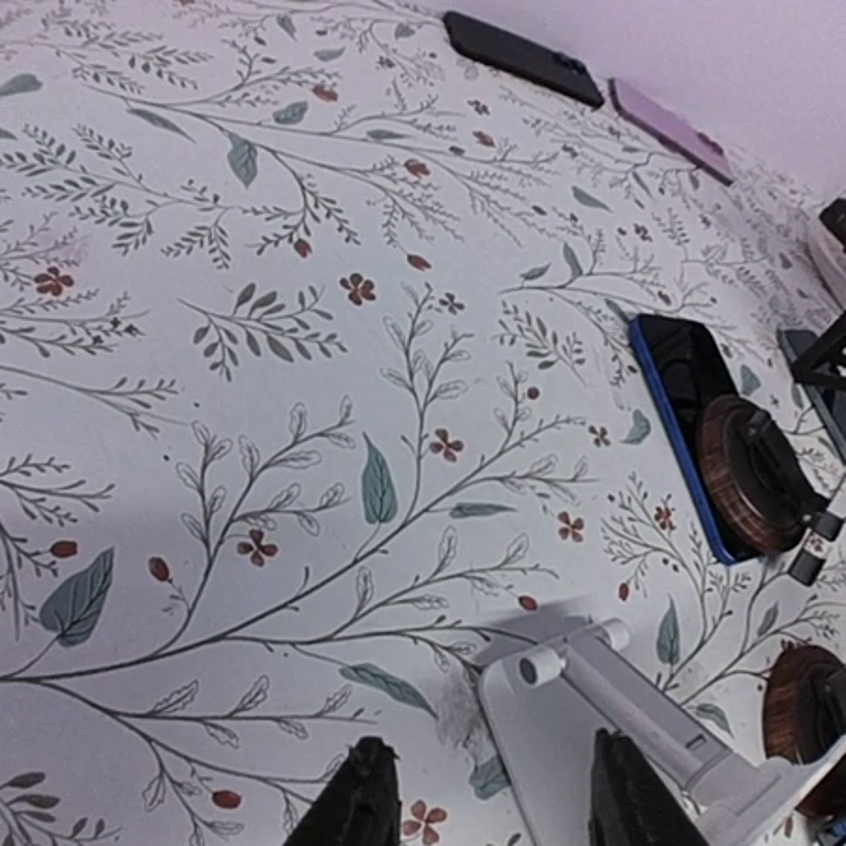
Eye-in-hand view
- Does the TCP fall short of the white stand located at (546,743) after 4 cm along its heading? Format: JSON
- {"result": true}
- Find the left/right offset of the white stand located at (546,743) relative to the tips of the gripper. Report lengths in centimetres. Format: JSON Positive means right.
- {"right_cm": 1.8}
